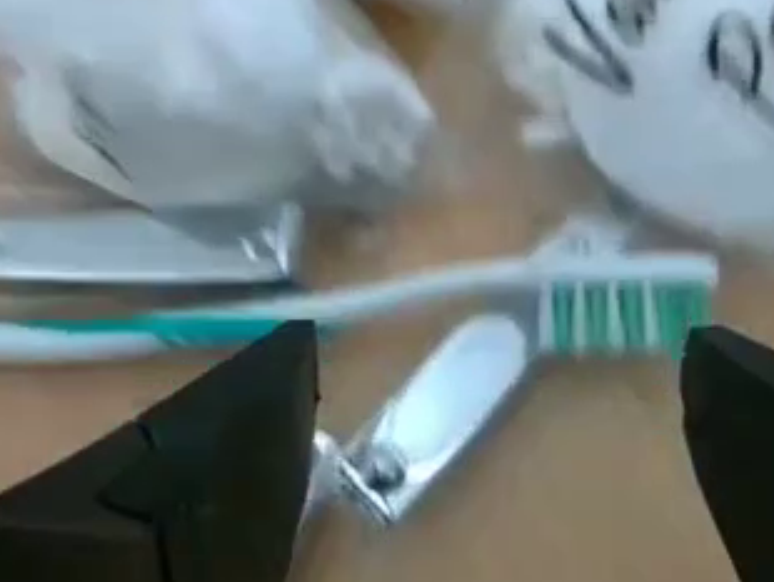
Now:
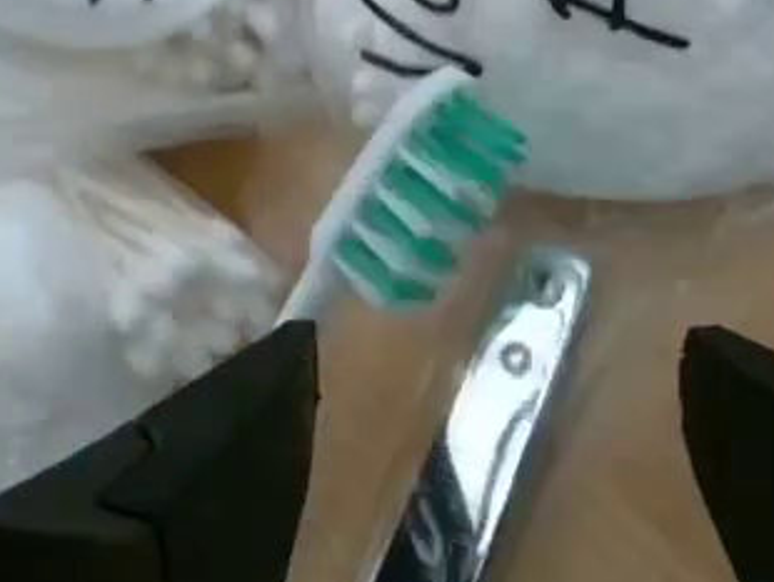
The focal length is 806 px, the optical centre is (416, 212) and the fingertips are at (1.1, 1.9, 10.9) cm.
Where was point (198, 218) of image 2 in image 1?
[386, 57]
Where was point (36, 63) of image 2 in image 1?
out of view
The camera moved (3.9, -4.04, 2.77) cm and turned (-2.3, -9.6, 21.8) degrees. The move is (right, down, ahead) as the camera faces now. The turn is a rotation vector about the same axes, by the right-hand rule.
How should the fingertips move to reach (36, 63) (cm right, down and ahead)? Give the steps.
In image 1: out of view, so can't triangulate
Estimated depth ≈ 12.6 cm
Right of the camera = (x − centre x) × depth ÷ focal length = (36 − 416) × 12.6 ÷ 806 = -5.9 cm
Down from the camera = (y − centre y) × depth ÷ focal length = (63 − 212) × 12.6 ÷ 806 = -2.3 cm
Offset = (right, down, depth) − fingertips = (-5.9, -2.3, 12.6) − (1.1, 1.9, 10.9) = (-7.0, -4.2, 1.7) cm
Would the fingertips close on that exact spot? no
